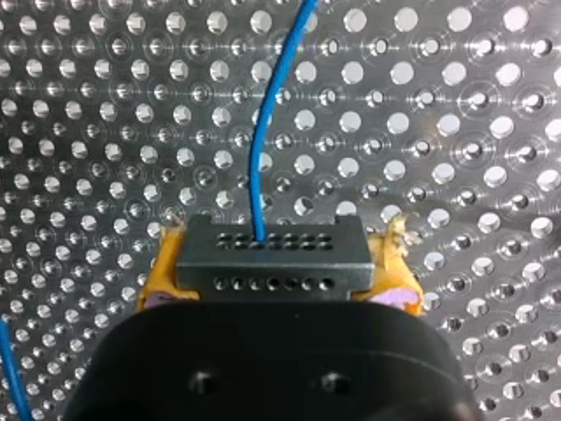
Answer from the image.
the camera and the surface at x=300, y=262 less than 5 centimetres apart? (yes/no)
no
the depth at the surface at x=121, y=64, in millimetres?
About 248 millimetres.
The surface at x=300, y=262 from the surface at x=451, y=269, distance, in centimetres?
~13.5 centimetres
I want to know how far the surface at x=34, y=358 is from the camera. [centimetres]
Looks like 33.0 centimetres.
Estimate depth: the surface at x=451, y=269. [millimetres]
That's 235 millimetres.
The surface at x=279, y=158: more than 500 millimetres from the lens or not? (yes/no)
no
